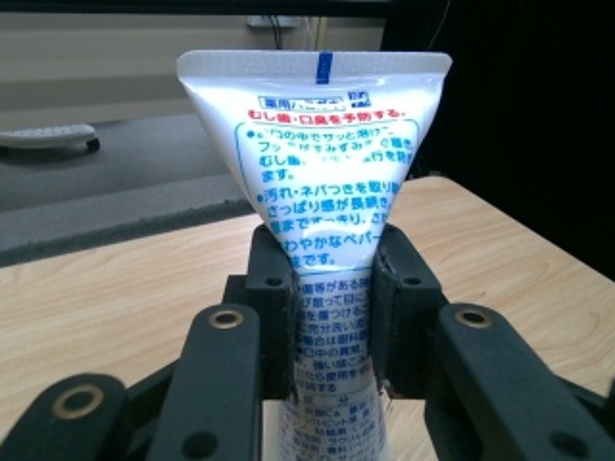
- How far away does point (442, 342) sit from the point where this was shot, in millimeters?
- I'd say 70 mm.
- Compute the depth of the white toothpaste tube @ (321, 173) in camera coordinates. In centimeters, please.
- The depth is 9.3 cm.
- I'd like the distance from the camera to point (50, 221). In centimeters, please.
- It's roughly 130.8 cm from the lens.
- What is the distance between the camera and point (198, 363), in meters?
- I'd estimate 0.059 m.
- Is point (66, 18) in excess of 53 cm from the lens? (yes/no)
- Yes.
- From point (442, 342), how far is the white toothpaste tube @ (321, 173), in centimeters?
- I get 4.3 cm.
